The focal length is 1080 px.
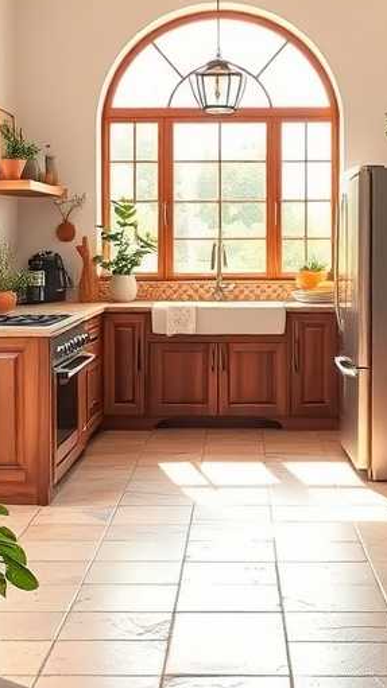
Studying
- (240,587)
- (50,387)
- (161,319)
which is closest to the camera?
(240,587)

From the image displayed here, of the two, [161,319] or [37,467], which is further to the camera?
[161,319]

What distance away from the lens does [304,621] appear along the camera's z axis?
11.7 ft

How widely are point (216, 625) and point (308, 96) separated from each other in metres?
4.60

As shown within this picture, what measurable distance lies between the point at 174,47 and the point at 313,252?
1.70 metres

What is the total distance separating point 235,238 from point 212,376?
41.9 inches

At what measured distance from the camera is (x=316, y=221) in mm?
7343

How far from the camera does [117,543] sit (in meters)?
4.50

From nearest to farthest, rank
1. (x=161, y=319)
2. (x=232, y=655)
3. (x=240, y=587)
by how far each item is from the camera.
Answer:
(x=232, y=655) < (x=240, y=587) < (x=161, y=319)

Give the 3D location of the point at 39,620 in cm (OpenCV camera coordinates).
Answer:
(-50, 89, 362)

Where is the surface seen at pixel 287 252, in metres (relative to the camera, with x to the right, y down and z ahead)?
(0.64, -0.63, 7.37)

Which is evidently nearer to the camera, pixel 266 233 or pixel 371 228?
pixel 371 228

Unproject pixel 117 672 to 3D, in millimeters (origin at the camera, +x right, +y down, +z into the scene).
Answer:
(-214, 930, 3179)

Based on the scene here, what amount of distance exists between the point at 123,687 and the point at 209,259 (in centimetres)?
461

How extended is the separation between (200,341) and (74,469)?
1.33m

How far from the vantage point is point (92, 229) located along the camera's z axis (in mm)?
7199

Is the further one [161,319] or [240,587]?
[161,319]

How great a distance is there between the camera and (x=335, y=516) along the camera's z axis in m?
4.91

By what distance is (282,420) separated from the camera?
6.93m

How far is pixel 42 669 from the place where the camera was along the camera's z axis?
3.21 m

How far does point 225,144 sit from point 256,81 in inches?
18.9

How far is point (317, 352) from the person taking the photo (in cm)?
681

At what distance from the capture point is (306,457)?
618cm
